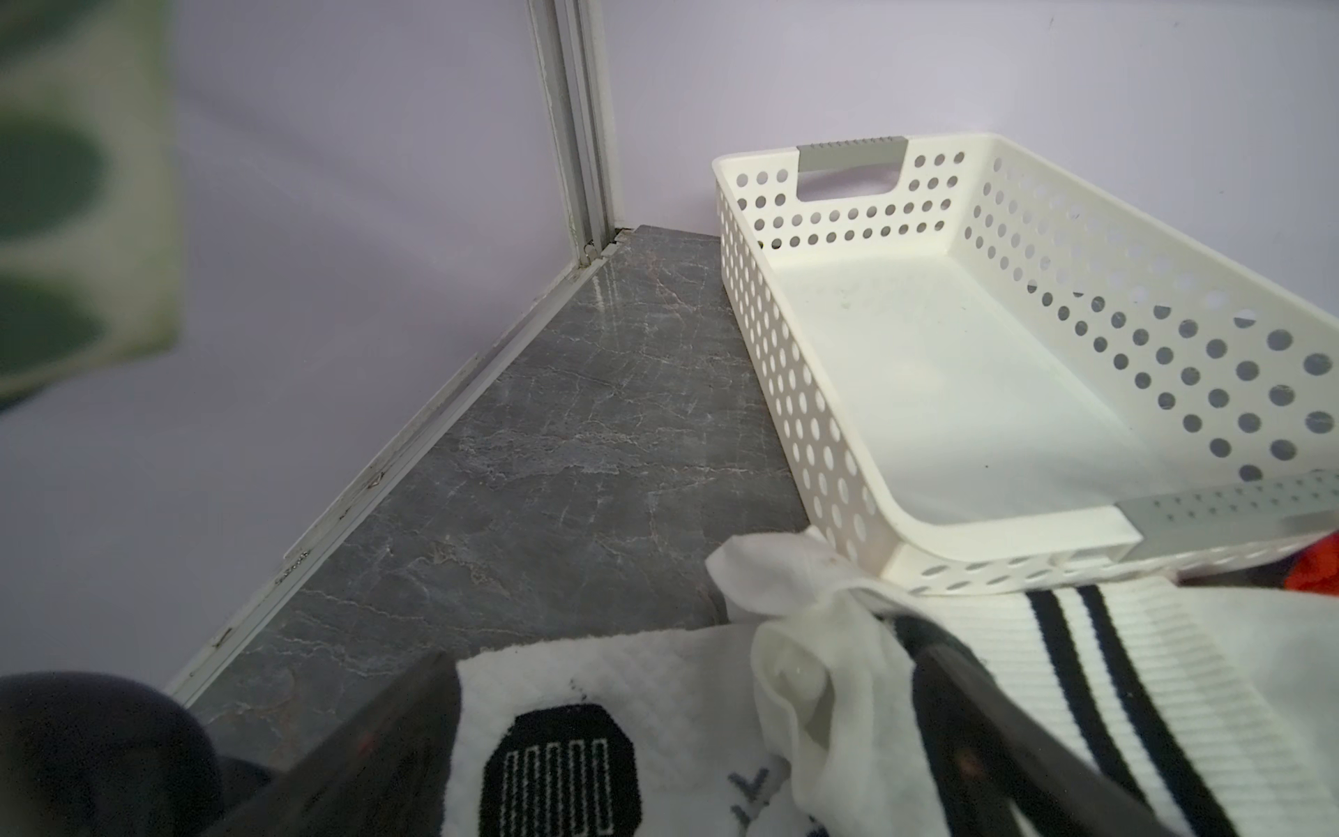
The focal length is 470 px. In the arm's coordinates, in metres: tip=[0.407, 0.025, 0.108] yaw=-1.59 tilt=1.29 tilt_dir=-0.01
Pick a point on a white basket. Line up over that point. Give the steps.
White basket: pixel (819, 448)
Spot straight below the gripper: (680, 786)
Offset right in the picture ≈ 0.056 m
Offset up in the picture ≈ 0.091 m
Picture right, in the arm's axes = (cos(yaw), sin(yaw)) = (cos(-1.59), sin(-1.59)) = (-0.019, -1.000)
Picture up, in the arm's axes = (-sin(yaw), cos(yaw)) = (1.000, -0.019)
Move = offset right × picture right + offset up × picture up = 0.056 × (-0.019, -1.000) + 0.091 × (1.000, -0.019) = (0.090, -0.058) m
Target = tip + move = (0.407, 0.025) + (0.090, -0.058) = (0.497, -0.033) m
Length of the move = √(0.090² + (-0.058)²) = 0.107 m
Lined up to begin with (within 0.02 m)? 0.107 ≥ 0.02, so no
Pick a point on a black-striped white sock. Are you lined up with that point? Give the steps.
Black-striped white sock: pixel (1158, 651)
Spot straight below the gripper: (680, 786)
Offset right in the picture ≈ 0.163 m
Offset up in the picture ≈ 0.030 m
Picture right, in the arm's axes = (cos(yaw), sin(yaw)) = (cos(-1.59), sin(-1.59)) = (-0.019, -1.000)
Picture up, in the arm's axes = (-sin(yaw), cos(yaw)) = (1.000, -0.019)
Move = offset right × picture right + offset up × picture up = 0.163 × (-0.019, -1.000) + 0.030 × (1.000, -0.019) = (0.027, -0.164) m
Target = tip + move = (0.407, 0.025) + (0.027, -0.164) = (0.434, -0.139) m
Length of the move = √(0.027² + (-0.164)²) = 0.166 m
Lined up (within 0.02 m)? 0.166 ≥ 0.02, so no
